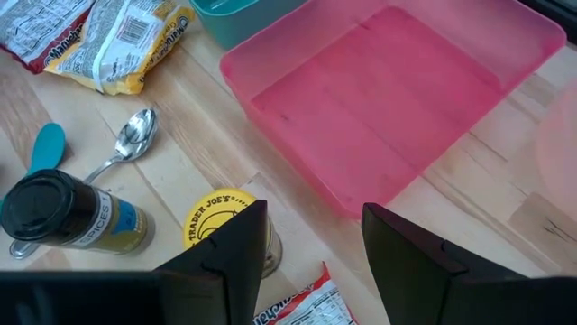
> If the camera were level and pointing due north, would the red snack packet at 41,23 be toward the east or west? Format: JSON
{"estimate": "west"}
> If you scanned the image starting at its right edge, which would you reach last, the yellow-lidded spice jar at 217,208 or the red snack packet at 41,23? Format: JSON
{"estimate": "the red snack packet"}
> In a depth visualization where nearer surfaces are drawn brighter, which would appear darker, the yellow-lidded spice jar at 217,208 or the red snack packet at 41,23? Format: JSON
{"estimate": "the red snack packet"}
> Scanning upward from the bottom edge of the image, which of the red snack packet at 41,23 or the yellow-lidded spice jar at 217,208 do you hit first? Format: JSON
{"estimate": "the yellow-lidded spice jar"}
